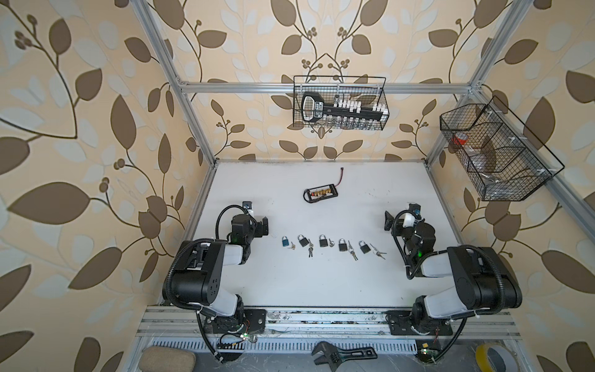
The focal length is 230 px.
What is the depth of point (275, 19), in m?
0.771
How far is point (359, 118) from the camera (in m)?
0.882
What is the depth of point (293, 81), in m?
0.907
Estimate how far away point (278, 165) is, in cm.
122.7
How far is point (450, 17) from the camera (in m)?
0.760
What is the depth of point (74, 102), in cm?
54.2
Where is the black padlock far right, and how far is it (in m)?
(365, 248), 0.919 m
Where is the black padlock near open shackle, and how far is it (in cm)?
(323, 242), 93.5 cm
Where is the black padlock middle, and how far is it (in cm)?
(343, 246), 92.1 cm
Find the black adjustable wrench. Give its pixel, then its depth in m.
(332, 357), 0.682 m
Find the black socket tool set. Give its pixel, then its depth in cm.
(314, 108), 86.4 cm
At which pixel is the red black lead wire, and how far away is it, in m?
(342, 168), 1.194 m
